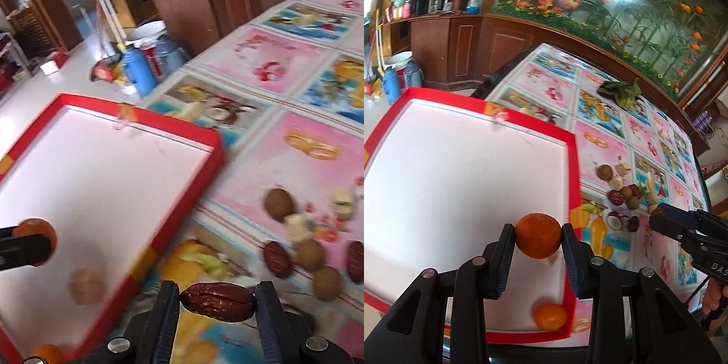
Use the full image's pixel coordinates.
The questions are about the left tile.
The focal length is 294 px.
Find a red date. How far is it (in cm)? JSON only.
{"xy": [217, 302], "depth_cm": 11.6}
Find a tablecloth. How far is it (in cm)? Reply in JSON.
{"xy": [340, 153], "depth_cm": 24.1}
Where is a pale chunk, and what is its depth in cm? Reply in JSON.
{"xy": [85, 287], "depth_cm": 19.6}
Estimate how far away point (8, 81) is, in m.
2.882
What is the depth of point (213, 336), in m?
0.188
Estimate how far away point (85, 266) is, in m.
0.231
